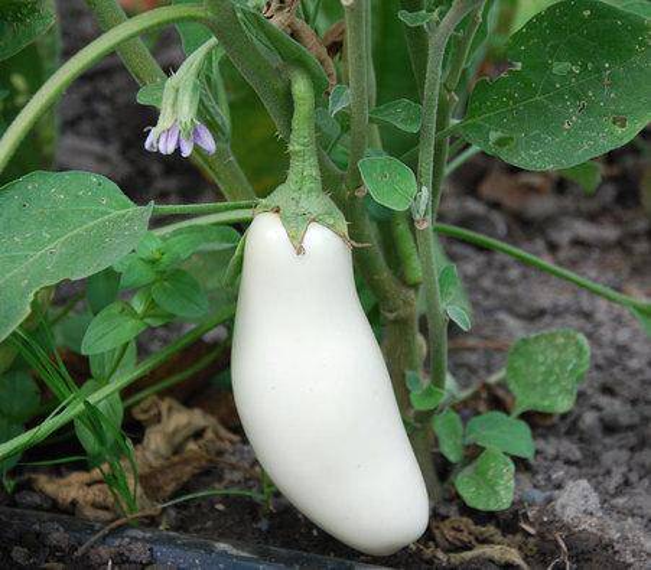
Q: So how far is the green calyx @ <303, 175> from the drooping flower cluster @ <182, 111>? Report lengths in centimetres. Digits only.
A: 6.2
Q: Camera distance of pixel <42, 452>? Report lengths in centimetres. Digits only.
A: 94.0
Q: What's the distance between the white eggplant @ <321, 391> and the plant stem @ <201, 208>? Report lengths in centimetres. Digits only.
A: 9.6
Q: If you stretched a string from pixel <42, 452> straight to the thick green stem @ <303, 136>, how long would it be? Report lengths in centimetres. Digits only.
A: 28.1
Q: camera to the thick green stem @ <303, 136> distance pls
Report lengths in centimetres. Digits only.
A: 74.2
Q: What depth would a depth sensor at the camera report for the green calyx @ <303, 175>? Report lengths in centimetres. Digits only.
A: 74.6
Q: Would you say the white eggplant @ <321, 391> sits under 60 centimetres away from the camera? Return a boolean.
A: false
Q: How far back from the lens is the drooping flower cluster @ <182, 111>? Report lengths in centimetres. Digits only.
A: 71.2
